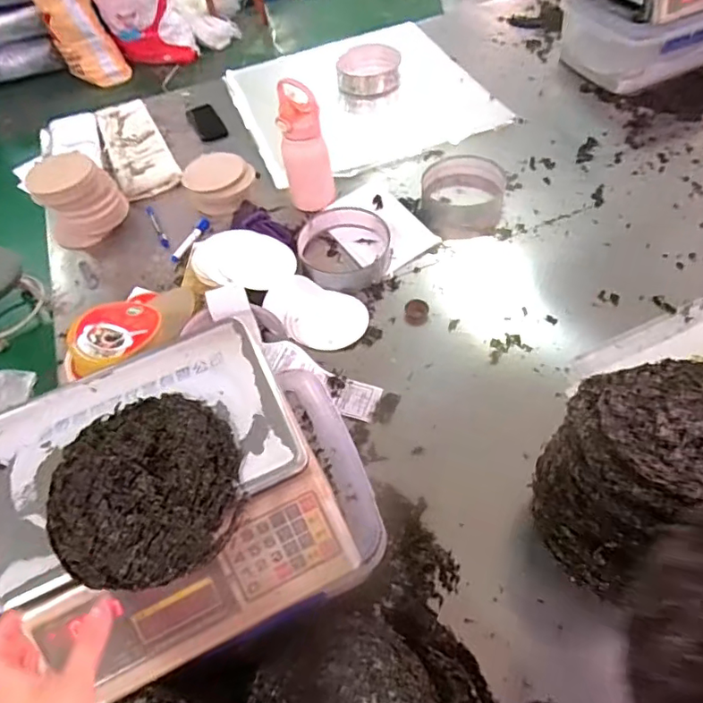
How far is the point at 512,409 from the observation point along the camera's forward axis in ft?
2.87

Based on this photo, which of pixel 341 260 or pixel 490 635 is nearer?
pixel 490 635

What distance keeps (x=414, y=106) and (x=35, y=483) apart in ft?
4.11

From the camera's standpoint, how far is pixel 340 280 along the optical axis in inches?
40.84

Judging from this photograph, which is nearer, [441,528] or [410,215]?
[441,528]

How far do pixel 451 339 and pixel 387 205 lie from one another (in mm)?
365

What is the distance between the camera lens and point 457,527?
773 millimetres

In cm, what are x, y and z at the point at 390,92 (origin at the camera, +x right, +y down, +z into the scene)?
(10.4, -69.0, 146.6)

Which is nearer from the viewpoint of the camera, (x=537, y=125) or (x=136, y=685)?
(x=136, y=685)

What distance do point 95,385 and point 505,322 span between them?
0.67 meters

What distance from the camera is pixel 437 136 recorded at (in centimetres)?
132.5

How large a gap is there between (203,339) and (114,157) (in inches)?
36.14

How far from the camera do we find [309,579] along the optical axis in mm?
561

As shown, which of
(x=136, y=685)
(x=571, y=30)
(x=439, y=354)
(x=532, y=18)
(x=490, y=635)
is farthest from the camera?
(x=532, y=18)

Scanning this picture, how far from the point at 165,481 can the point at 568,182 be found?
40.96 inches

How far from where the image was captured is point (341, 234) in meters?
1.11

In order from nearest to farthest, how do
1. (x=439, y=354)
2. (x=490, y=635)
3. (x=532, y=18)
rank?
(x=490, y=635)
(x=439, y=354)
(x=532, y=18)

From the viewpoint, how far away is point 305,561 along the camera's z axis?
560 mm

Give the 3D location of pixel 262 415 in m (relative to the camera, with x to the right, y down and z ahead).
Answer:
(-0.093, 0.067, 0.575)

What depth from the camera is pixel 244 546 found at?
547mm

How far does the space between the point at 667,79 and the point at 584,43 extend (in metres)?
0.22

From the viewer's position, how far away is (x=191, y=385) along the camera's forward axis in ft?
1.98

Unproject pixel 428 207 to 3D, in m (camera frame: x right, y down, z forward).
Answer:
(0.164, -0.305, 1.167)
